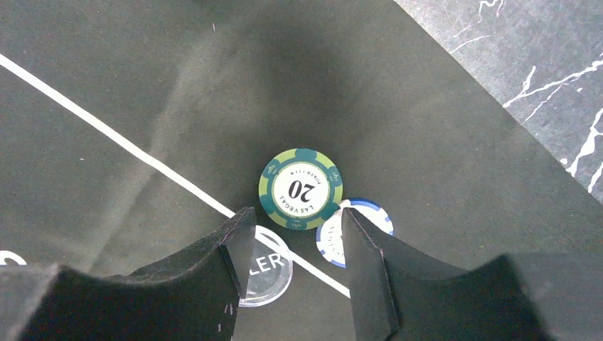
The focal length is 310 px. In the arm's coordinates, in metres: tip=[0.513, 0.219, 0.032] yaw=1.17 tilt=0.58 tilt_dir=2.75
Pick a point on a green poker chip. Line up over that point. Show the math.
Green poker chip: pixel (300, 180)
Where the gripper would land: (298, 209)
Gap right in the image ≈ 0.001 m
Gap up in the image ≈ 0.015 m
Image right, in the arm's axes = (cos(yaw), sin(yaw)) = (cos(1.17), sin(1.17)) = (0.390, 0.921)
Image up, in the arm's axes = (-sin(yaw), cos(yaw)) = (-0.921, 0.390)
Move = gap right * image right + gap up * image up = 0.001 * (0.390, 0.921) + 0.015 * (-0.921, 0.390) = (-0.013, 0.007) m
New position = tip + move = (0.513, 0.219) + (-0.013, 0.007) = (0.500, 0.226) m
Distance to move = sqrt((-0.013)^2 + 0.007^2) = 0.015 m
Already lined up (within 0.02 m)? 0.015 < 0.02, so yes
